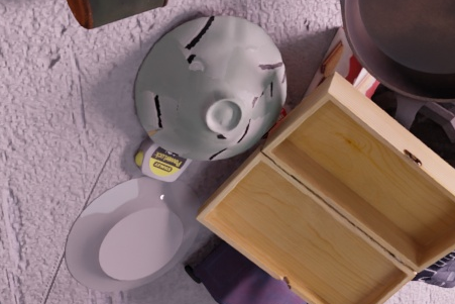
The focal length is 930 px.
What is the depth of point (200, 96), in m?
0.958
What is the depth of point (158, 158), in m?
1.048
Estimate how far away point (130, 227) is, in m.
1.097
